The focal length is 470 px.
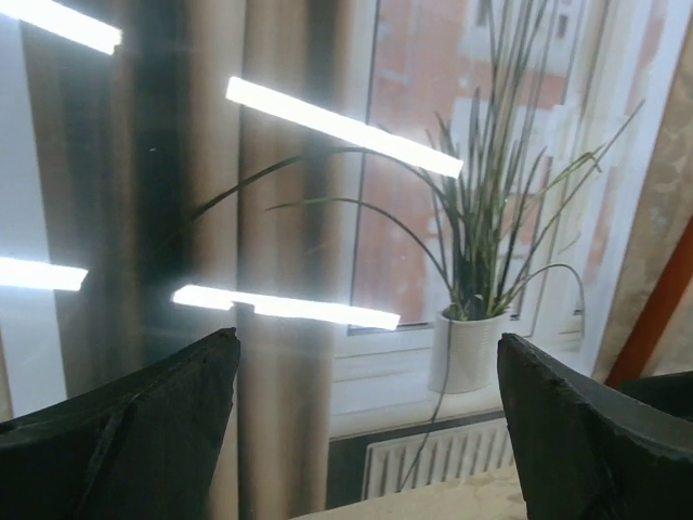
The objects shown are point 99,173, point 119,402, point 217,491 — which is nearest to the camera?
point 119,402

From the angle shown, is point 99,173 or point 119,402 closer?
point 119,402

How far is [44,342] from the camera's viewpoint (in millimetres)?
190

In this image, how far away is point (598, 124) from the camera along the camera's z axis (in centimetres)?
24.0

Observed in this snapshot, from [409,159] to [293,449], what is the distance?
0.516 feet

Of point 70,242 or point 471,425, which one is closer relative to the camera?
point 70,242

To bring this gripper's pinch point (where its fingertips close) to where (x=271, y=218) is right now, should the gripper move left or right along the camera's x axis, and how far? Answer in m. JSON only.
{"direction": "left", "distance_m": 0.039}

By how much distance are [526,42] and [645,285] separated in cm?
18.8

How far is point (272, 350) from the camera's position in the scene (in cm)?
22.1

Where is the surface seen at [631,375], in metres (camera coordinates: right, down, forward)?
(0.209, 0.084, 0.317)

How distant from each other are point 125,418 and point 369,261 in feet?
0.48

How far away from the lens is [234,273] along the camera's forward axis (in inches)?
8.03

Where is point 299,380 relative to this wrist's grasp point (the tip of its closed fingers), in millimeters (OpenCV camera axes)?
(-30, 34, 83)

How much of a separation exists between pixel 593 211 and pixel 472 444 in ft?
0.53

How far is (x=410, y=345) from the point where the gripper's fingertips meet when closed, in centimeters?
10.4

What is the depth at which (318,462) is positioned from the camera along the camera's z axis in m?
0.25

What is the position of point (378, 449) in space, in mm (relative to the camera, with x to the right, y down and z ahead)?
(19, 107, 262)

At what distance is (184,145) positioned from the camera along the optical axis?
0.18 metres

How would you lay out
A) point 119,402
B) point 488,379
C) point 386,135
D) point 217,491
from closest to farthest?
1. point 119,402
2. point 386,135
3. point 217,491
4. point 488,379

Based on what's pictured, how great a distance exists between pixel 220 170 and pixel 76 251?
0.06 meters

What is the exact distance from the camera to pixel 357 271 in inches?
8.75

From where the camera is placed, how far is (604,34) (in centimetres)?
22.1

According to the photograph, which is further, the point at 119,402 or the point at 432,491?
the point at 432,491

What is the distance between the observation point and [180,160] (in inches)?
7.22

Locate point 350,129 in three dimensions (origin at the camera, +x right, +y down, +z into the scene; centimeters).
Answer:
(0.2, -5.5, 19.9)

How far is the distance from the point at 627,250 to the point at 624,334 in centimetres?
6.4

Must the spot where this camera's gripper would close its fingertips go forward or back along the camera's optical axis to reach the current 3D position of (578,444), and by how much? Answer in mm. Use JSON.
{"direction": "back", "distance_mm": 67}
